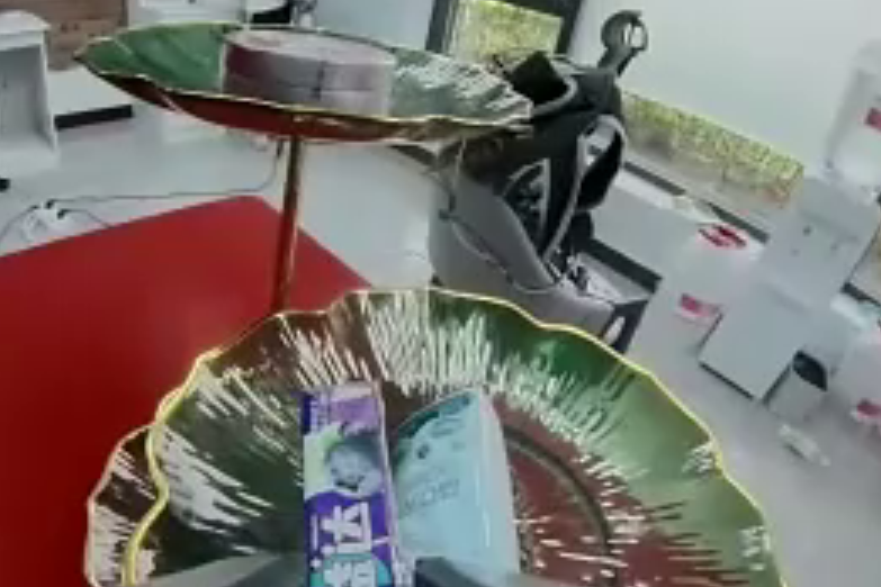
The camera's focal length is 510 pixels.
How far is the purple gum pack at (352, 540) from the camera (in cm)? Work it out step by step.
Physical size ≈ 1.9 cm
Edge pixels: (306, 543), (394, 538)
Size in pixels = √((394 - 306)² + (543 - 538)²) = 88 px
Depth = focal length × physical size / size in pixels = 510 × 1.9 / 88 = 11.0 cm
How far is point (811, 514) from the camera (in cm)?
128.9
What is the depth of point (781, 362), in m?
1.590
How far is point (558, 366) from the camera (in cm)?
20.8
